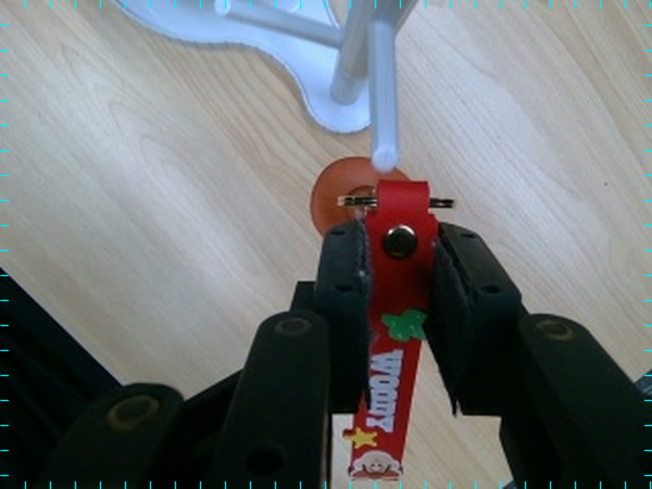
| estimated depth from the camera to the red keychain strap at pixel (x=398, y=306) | 3.8 inches |
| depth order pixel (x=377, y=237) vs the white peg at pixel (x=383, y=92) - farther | the white peg at pixel (x=383, y=92) |
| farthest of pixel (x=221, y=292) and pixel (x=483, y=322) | pixel (x=221, y=292) |
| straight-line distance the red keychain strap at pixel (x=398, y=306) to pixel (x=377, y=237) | 0.7 inches |
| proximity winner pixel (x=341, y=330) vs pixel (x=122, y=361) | pixel (x=341, y=330) |
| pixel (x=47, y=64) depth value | 12.4 inches |
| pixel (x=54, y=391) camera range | 14.3 inches |
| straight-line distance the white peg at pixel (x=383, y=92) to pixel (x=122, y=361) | 12.3 inches |
